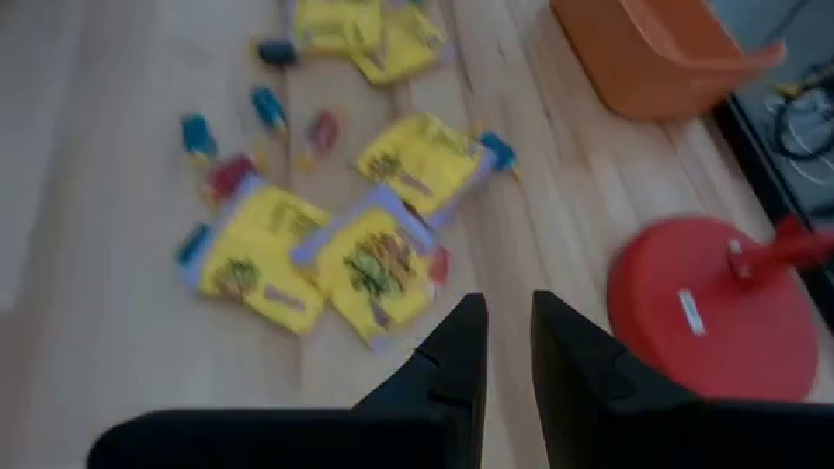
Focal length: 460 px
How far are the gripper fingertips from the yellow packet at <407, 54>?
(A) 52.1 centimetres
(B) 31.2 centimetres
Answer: B
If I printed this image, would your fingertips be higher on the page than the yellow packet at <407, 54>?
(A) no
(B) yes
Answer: A
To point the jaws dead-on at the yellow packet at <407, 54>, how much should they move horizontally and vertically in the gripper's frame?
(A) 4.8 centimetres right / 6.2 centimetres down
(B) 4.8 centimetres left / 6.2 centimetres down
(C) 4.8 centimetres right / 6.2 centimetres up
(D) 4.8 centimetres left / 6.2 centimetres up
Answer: D
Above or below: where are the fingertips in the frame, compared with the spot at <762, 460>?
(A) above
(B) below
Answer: A
